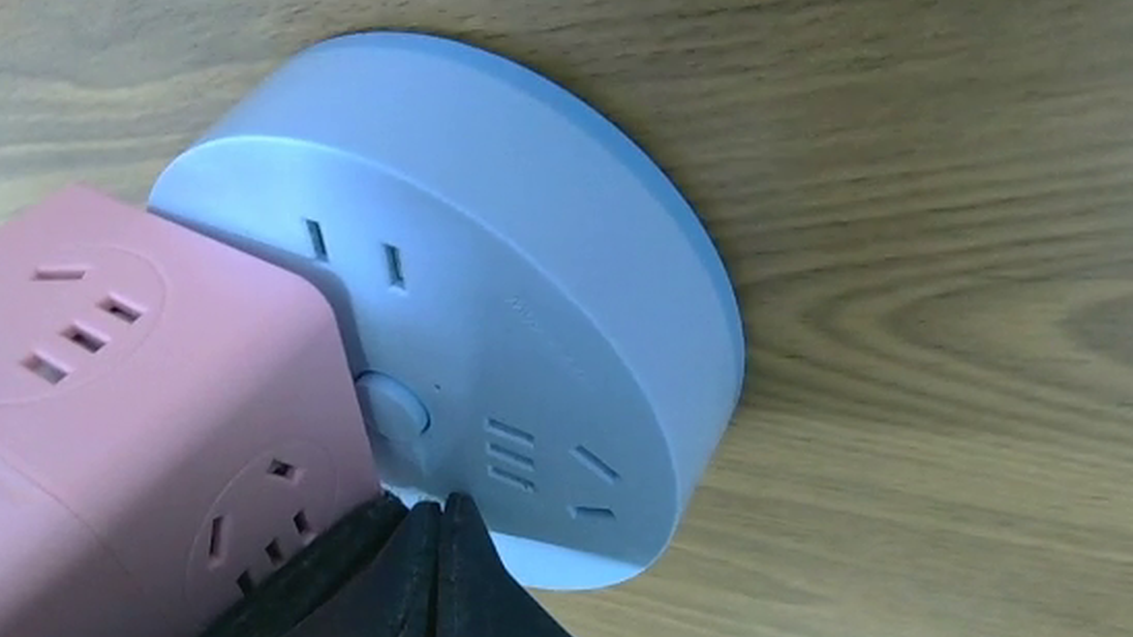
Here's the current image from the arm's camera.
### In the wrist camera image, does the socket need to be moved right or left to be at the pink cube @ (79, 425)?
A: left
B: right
A

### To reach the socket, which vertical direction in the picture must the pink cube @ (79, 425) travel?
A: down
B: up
B

